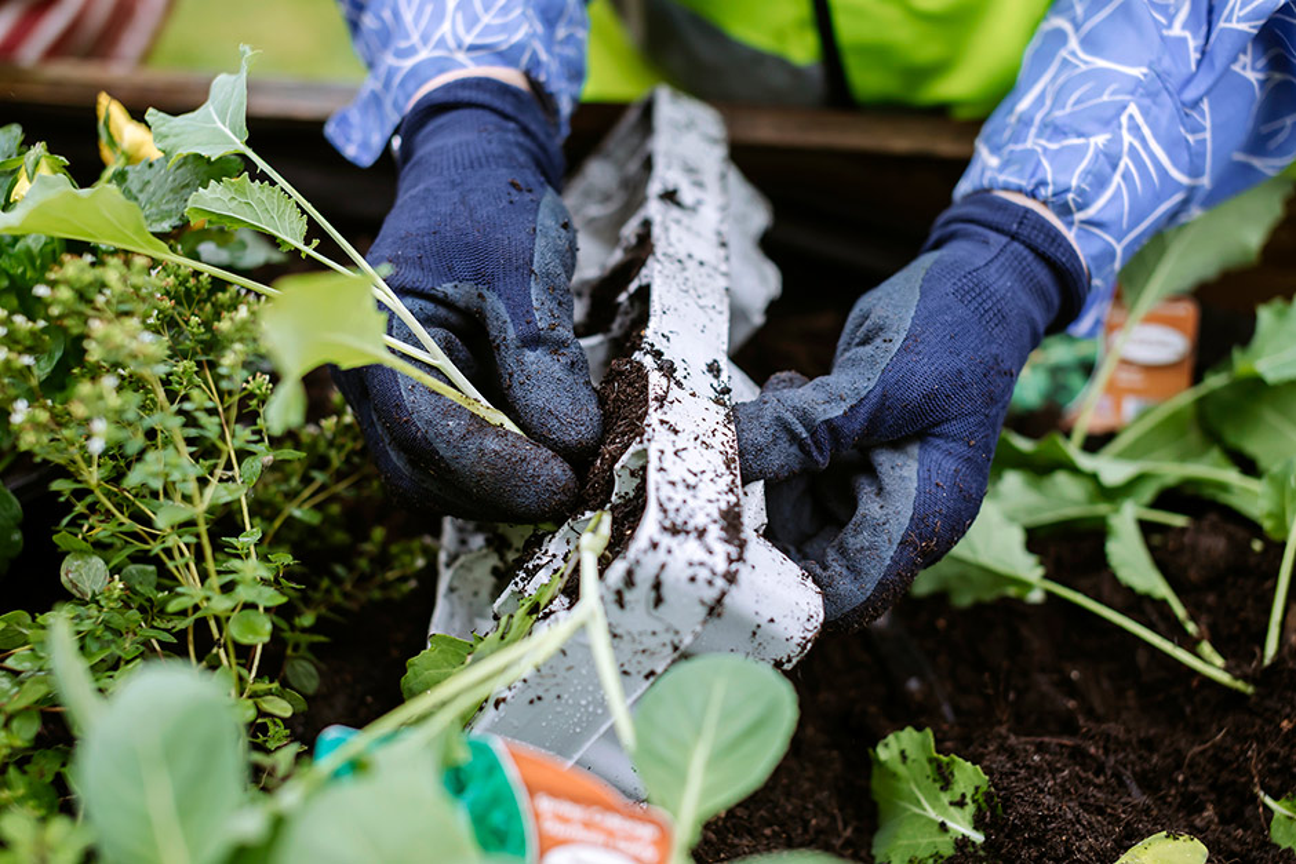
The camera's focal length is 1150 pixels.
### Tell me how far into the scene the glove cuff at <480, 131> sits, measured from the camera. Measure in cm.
Maybe 53.1 centimeters.

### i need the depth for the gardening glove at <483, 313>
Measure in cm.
The gardening glove at <483, 313> sits about 46.5 centimeters away.

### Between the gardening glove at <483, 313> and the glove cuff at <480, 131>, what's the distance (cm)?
roughly 11.3 centimeters

